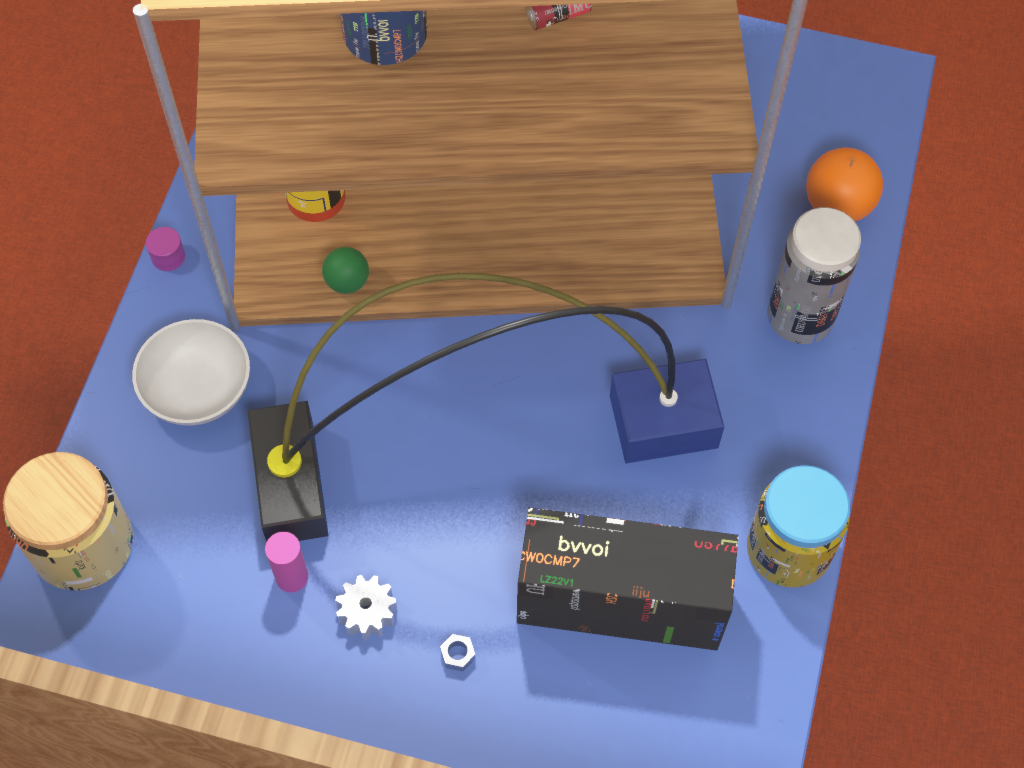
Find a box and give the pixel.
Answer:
(626, 578)

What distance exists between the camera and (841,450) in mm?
1461

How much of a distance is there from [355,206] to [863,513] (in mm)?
1045

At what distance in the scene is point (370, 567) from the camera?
4.624ft

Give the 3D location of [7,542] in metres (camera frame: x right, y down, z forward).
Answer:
(-0.699, 0.219, 2.282)

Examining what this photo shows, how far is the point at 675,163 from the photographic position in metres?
1.324

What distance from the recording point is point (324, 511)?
141.2cm

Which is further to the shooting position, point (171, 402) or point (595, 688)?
point (171, 402)

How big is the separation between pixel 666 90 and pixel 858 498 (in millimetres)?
1103

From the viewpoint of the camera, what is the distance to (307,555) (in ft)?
4.639

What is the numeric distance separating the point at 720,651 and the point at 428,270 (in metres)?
0.441

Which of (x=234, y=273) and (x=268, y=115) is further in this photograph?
(x=234, y=273)

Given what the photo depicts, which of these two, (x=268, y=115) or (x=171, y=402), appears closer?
(x=268, y=115)

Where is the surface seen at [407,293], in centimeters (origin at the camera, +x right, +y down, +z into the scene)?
(-9.6, -8.3, 151.8)

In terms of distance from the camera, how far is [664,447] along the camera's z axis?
56.54 inches

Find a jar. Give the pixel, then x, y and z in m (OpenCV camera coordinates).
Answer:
[67,521], at (-0.355, 0.110, 1.315)

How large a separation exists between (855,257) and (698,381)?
0.560 feet

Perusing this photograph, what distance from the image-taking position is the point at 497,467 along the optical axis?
1452 mm

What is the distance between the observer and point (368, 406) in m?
1.479
